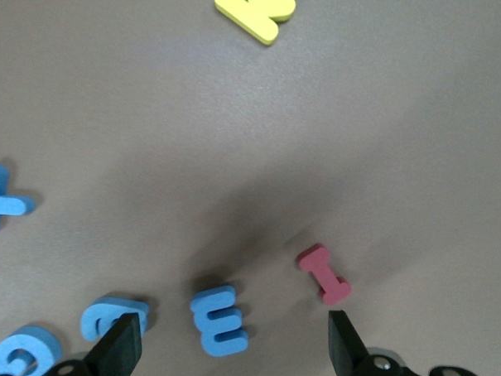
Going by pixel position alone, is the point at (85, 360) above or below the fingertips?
below

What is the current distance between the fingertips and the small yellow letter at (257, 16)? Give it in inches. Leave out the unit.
5.7

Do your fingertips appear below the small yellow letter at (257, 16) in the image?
yes

